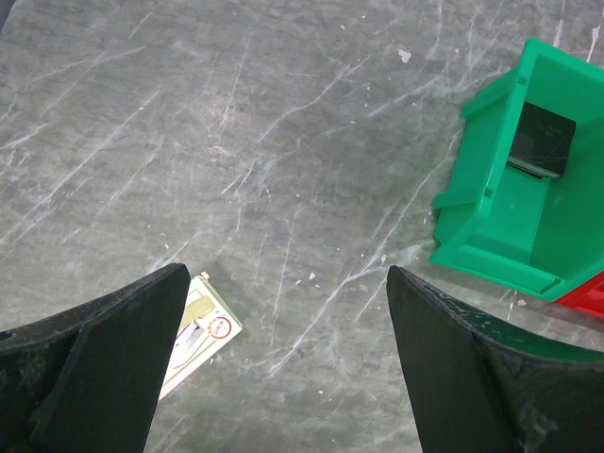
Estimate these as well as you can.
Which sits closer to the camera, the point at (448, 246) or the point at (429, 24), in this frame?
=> That would be the point at (448, 246).
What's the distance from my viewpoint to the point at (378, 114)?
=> That's 339 millimeters.
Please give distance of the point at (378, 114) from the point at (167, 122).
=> The distance is about 188 millimeters.
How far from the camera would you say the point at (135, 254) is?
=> About 308 millimeters.
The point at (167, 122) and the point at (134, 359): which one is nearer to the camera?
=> The point at (134, 359) is closer.
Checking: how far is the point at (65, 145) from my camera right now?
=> Depth: 303 millimeters.
